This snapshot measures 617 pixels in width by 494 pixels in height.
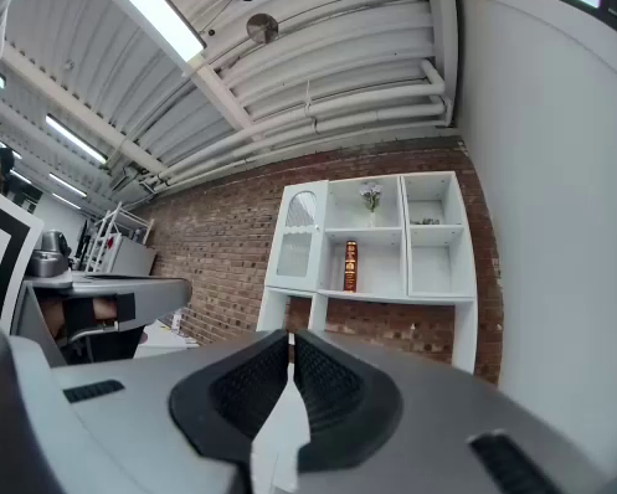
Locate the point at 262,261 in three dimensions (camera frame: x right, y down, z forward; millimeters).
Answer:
(-362, 115, 1448)

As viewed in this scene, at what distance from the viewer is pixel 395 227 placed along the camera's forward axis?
2.767 feet

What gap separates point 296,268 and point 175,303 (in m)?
0.844

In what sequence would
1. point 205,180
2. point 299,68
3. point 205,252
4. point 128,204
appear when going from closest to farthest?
point 299,68, point 205,252, point 205,180, point 128,204

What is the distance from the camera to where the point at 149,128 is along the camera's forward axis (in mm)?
1766

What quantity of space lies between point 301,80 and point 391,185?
48.54 inches

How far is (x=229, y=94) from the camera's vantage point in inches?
54.61

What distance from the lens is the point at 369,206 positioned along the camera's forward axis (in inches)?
39.20

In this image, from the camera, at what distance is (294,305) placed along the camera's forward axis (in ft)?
3.954

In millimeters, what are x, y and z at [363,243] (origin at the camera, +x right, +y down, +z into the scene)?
(312, -17, 1061)

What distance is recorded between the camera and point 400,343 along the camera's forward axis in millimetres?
917

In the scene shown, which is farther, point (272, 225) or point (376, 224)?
point (272, 225)

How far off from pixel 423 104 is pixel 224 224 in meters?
1.998

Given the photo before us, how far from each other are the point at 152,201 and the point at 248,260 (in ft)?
10.857

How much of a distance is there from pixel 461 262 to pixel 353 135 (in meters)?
1.218

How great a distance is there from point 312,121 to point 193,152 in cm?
193.4

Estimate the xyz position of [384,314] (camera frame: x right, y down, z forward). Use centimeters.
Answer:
(42.9, 37.9, 100.2)

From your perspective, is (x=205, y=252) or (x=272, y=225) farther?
(x=205, y=252)

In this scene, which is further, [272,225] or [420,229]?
[272,225]

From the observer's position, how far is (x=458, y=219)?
0.774 meters

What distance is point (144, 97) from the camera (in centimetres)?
132.2

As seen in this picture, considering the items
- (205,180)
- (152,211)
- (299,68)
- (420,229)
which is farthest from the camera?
(152,211)

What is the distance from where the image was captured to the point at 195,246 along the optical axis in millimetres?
1860
